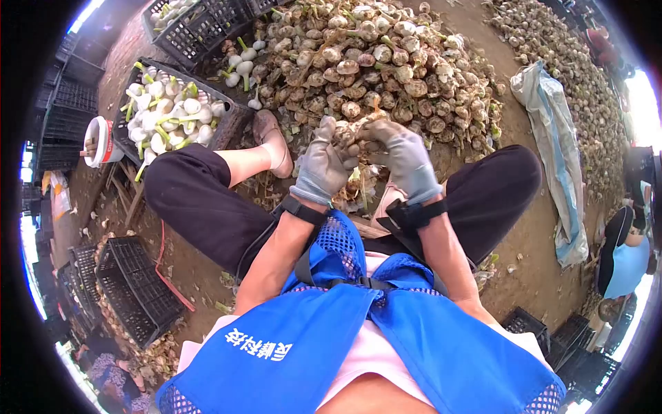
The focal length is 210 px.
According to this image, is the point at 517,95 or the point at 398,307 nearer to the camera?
the point at 398,307

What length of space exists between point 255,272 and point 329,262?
0.12 metres

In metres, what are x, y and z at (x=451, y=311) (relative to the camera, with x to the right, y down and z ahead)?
(0.113, 0.114, 0.186)

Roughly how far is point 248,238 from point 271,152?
32.2cm

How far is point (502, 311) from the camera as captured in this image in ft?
2.18

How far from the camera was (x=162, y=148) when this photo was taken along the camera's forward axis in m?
0.41

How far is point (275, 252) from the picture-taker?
302mm

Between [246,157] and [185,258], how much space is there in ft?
1.86

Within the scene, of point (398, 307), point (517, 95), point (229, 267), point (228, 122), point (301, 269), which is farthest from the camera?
point (517, 95)

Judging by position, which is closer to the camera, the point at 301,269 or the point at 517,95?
the point at 301,269

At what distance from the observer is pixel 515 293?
0.66m

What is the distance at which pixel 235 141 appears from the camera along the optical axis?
63.0cm

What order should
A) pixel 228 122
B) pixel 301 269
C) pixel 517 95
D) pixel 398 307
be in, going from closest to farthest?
pixel 398 307 < pixel 301 269 < pixel 228 122 < pixel 517 95

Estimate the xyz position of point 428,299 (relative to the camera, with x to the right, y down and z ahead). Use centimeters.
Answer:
(9.2, 10.6, 20.7)

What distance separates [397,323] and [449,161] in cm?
62.7

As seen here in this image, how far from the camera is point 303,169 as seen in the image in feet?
1.02

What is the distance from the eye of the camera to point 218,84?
58.6 cm

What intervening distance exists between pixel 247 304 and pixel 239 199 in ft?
0.56

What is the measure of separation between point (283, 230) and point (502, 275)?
0.85m

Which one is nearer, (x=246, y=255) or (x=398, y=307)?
(x=398, y=307)

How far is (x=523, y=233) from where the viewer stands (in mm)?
651

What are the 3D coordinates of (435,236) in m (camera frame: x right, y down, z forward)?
(0.134, 0.048, 0.298)

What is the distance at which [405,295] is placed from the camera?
0.668 ft
